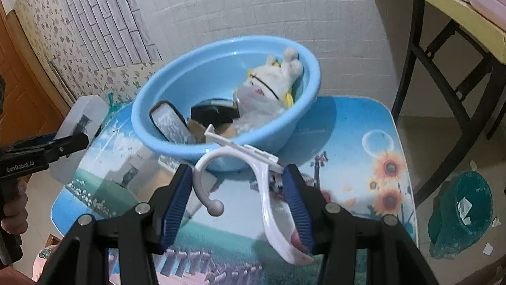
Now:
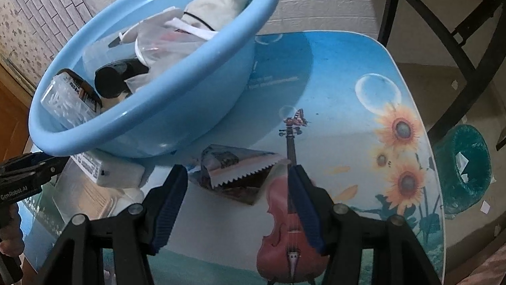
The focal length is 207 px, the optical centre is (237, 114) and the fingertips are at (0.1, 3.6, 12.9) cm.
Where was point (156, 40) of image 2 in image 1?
[245, 96]
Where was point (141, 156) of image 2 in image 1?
[216, 170]
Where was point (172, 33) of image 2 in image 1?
[253, 92]
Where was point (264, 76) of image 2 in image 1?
[303, 128]
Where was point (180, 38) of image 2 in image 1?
[259, 98]
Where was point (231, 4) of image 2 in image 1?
[287, 77]
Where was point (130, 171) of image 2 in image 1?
[207, 179]
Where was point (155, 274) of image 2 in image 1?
[215, 250]
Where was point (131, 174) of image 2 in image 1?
[207, 181]
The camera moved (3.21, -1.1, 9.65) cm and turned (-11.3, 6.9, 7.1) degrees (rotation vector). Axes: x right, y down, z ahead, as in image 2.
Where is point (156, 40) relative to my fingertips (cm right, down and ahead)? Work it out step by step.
Match in image 1: (245, 96)
Lens distortion: too large to triangulate
Estimated depth ~ 13.3 cm
Right of the camera ~ -5.8 cm
Down from the camera ~ -5.2 cm
Offset = (right, down, depth) - fingertips = (-5.8, -5.2, 13.3) - (0.1, 3.6, 12.9) = (-5.9, -8.8, 0.4) cm
Between the fingers? no
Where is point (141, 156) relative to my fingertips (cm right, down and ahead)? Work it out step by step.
Match in image 1: (216, 170)
Lens distortion: too large to triangulate
Estimated depth ~ 15.2 cm
Right of the camera ~ -7.8 cm
Down from the camera ~ 3.5 cm
Offset = (right, down, depth) - fingertips = (-7.8, 3.5, 15.2) - (0.1, 3.6, 12.9) = (-7.9, -0.1, 2.3) cm
Between the fingers? no
